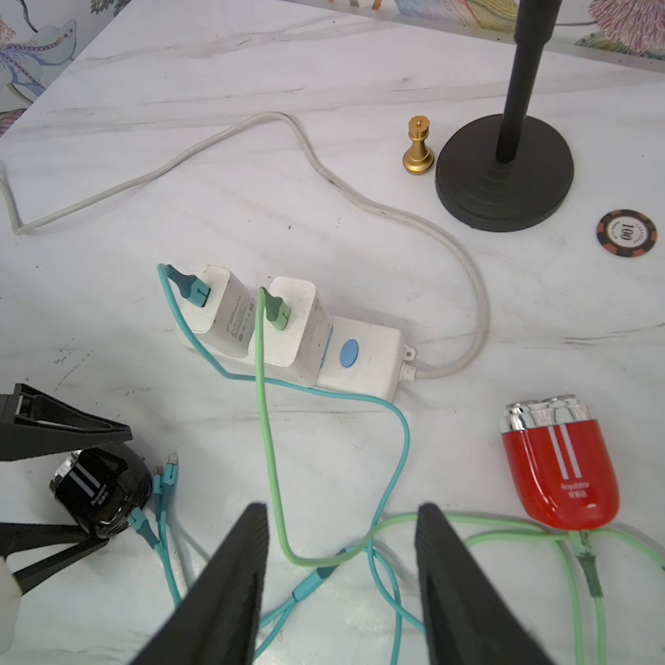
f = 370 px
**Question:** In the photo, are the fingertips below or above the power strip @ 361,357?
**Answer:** Below.

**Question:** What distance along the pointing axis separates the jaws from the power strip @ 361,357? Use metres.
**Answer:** 0.168 metres.

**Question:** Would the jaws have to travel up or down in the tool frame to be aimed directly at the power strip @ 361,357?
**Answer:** Down.

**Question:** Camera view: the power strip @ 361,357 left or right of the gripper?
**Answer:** Right.

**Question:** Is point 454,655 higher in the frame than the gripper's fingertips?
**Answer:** No.

